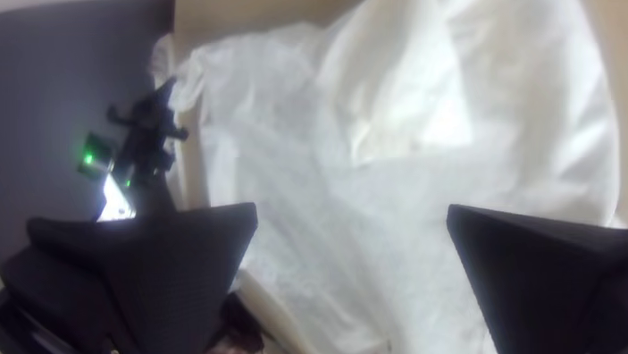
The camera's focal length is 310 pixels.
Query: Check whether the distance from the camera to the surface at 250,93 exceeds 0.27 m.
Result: yes
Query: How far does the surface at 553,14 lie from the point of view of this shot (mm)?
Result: About 112 mm.
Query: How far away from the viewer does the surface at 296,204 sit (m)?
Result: Approximately 0.329 m.
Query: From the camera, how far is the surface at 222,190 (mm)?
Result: It's roughly 424 mm from the lens.
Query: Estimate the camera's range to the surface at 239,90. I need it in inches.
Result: That's 14.0 in.
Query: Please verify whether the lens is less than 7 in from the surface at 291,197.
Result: no
